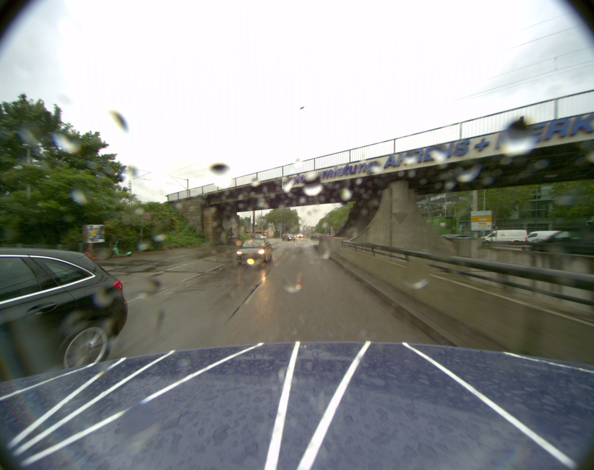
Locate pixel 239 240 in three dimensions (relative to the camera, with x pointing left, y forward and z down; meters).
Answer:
(9.98, 35.33, 0.47)

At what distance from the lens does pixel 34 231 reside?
1333 centimetres

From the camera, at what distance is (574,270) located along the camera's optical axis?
7696 mm

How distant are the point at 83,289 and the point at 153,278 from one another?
6.93 m

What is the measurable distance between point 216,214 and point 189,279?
18.9 metres

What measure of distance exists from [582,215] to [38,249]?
77304 mm

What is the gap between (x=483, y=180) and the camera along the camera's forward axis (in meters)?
13.8

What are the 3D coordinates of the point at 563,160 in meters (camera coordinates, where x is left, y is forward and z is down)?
(-15.04, 11.84, -4.32)

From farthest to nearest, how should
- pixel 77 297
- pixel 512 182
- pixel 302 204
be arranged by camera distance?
pixel 302 204 > pixel 512 182 > pixel 77 297

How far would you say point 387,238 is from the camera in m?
13.4

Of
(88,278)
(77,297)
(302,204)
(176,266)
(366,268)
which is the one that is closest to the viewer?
(77,297)

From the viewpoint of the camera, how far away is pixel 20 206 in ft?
36.1

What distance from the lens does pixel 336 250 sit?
518 inches

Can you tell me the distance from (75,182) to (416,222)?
21.5 metres

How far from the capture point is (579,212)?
37.9 m

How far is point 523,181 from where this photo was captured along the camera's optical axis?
14.3 metres

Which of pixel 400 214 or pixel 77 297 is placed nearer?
pixel 77 297

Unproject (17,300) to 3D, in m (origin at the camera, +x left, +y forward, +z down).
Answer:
(2.97, 2.20, 0.66)

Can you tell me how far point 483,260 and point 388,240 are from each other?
4915 mm

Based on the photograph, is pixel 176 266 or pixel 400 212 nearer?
pixel 176 266

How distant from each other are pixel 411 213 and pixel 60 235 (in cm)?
2340

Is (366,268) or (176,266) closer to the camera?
(366,268)

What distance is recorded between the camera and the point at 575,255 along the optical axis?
28.7ft
